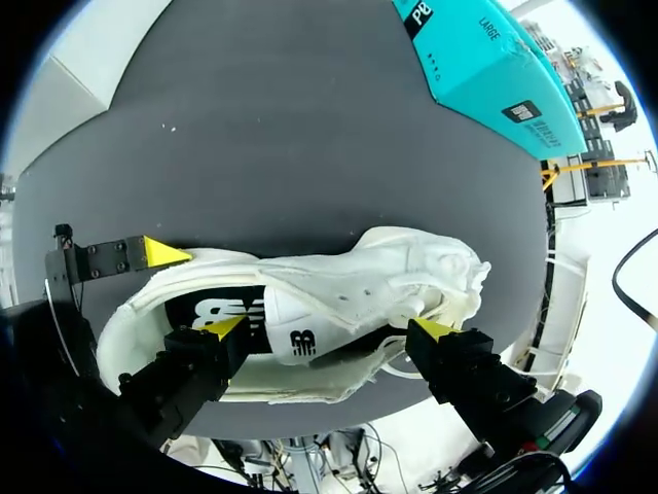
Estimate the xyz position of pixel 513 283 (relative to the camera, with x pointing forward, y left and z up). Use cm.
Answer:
(27.4, -31.7, -7.1)

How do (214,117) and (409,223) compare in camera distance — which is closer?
(214,117)

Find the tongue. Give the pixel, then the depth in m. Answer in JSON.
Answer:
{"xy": [308, 330], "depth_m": 0.100}

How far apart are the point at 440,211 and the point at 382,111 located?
0.124 metres

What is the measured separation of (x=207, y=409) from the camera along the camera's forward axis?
0.512 ft

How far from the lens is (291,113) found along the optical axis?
0.171 m

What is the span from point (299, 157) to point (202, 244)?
0.109m

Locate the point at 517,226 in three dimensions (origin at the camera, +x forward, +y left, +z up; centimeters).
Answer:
(27.1, -32.0, 2.7)

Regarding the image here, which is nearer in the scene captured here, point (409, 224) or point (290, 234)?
point (290, 234)

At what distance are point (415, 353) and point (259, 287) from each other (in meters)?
0.098

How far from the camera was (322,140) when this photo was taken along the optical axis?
0.180m

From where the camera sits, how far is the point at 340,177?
185 mm

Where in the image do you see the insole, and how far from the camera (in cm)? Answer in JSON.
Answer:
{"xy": [206, 310], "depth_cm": 12.1}

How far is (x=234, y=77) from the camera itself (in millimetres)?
154

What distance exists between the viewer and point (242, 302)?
0.127 metres

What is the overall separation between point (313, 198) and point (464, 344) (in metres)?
0.152

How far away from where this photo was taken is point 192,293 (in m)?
0.116

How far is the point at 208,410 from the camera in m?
0.156

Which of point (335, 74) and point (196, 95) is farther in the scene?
point (335, 74)
